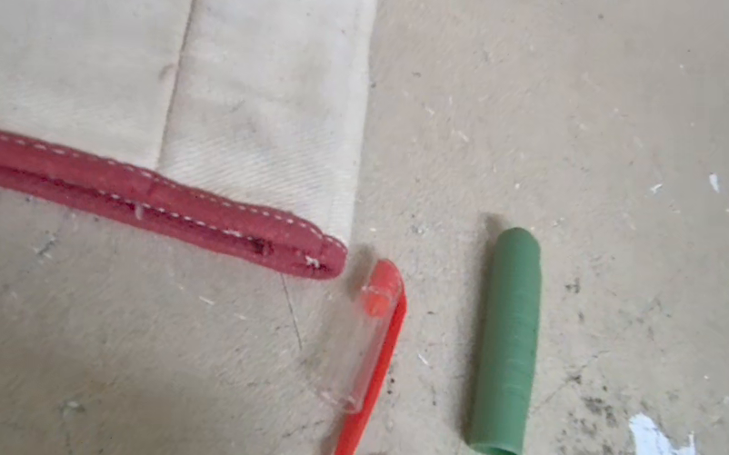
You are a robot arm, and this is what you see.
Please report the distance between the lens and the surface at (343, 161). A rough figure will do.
around 15 cm
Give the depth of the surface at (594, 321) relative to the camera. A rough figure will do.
around 19 cm
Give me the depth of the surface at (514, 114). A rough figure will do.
around 20 cm
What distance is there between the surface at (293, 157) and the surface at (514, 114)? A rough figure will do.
around 9 cm
